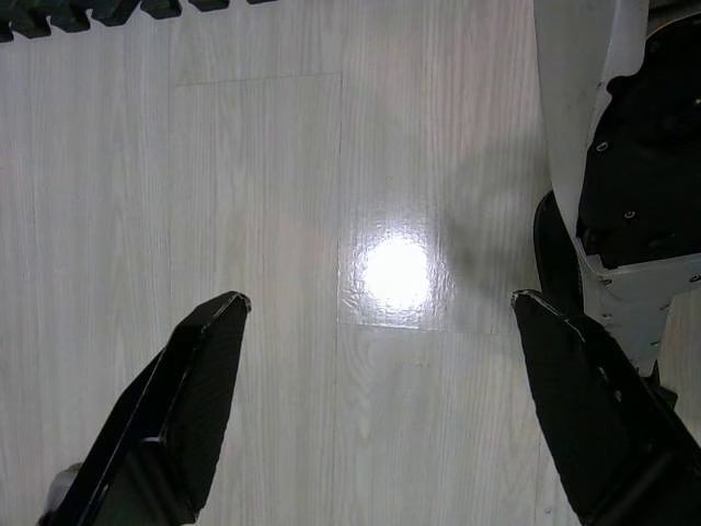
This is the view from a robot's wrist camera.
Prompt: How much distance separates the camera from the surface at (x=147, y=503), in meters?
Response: Maybe 0.067 m.

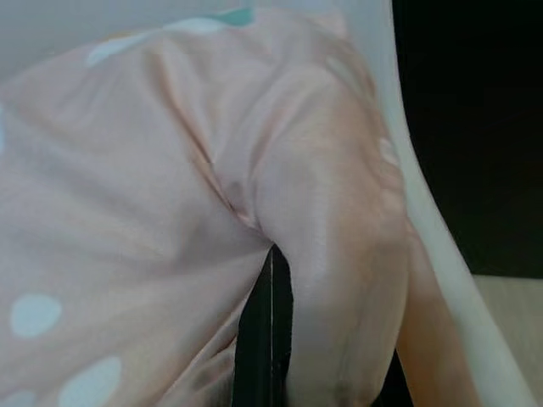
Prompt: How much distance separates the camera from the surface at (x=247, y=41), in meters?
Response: Maybe 0.127 m.

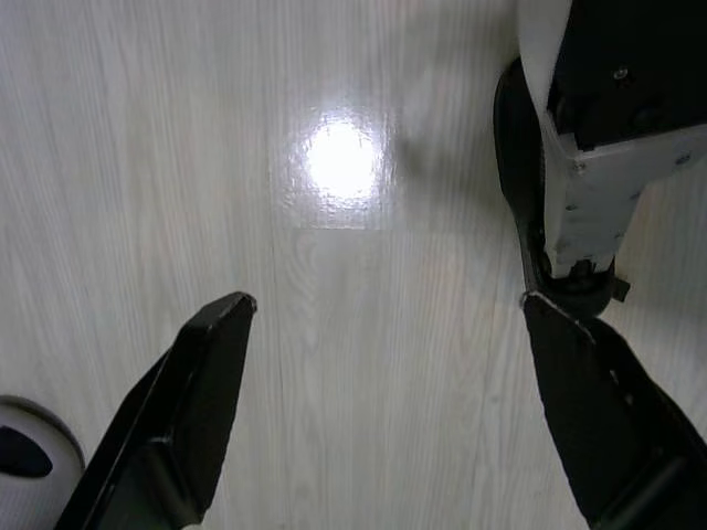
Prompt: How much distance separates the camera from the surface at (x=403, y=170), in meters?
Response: Maybe 0.332 m.

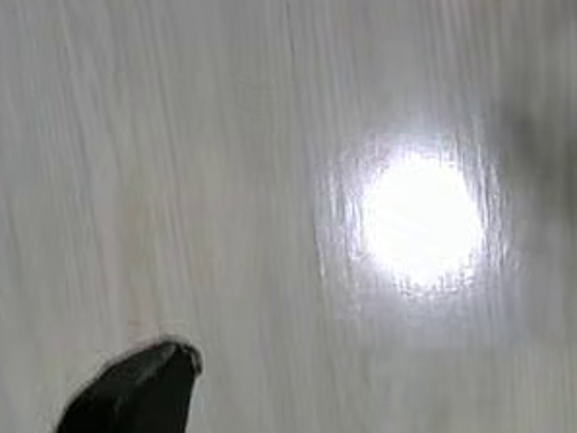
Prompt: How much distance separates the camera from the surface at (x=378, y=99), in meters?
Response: Maybe 0.428 m.

